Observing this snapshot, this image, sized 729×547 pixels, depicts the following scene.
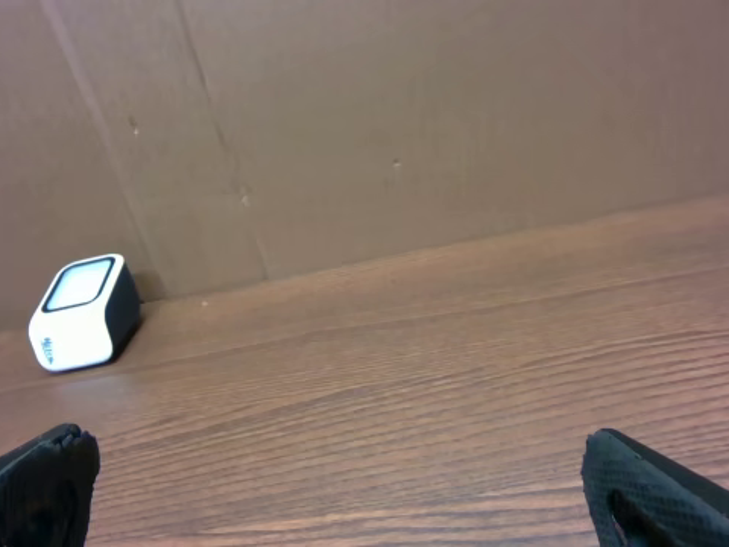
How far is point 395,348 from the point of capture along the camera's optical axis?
1.493 ft

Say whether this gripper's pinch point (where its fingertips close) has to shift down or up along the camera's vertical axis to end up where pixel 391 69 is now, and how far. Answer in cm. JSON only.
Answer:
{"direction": "up", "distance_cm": 26.2}

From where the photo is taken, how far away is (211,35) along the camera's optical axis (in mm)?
533

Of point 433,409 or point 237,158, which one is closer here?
point 433,409

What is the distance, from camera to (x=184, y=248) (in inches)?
25.34

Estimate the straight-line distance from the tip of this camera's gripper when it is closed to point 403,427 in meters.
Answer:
0.281

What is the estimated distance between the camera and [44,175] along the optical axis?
1.976 feet

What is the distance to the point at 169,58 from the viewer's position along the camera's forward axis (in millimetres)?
542

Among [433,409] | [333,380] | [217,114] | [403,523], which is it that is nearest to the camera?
[403,523]

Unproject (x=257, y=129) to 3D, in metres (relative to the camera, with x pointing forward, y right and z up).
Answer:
(0.578, -0.127, 0.170)

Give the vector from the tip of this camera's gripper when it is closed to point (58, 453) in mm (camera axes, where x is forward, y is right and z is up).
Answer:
(-16, -47, 5)

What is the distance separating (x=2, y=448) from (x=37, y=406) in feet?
0.191

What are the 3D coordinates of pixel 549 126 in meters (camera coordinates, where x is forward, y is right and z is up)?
(0.577, 0.214, 0.170)

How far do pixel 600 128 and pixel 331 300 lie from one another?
0.371 metres

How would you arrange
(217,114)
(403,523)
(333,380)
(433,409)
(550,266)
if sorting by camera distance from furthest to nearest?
(217,114)
(550,266)
(333,380)
(433,409)
(403,523)

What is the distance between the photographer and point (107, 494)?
1.183 feet

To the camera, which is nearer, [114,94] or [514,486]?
[514,486]

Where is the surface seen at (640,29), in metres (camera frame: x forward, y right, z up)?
(0.532, 0.296, 0.262)

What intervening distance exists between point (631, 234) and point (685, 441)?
310 millimetres

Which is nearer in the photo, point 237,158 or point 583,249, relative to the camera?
point 583,249

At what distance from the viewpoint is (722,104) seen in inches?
22.35

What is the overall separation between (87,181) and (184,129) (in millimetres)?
148

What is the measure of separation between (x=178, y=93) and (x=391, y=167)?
262 millimetres

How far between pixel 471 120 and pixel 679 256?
0.259 m

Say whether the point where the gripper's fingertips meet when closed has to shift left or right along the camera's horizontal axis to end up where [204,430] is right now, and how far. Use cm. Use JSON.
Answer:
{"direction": "left", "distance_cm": 13.0}

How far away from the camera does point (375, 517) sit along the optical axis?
11.74 inches

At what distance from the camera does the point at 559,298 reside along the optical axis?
472 millimetres
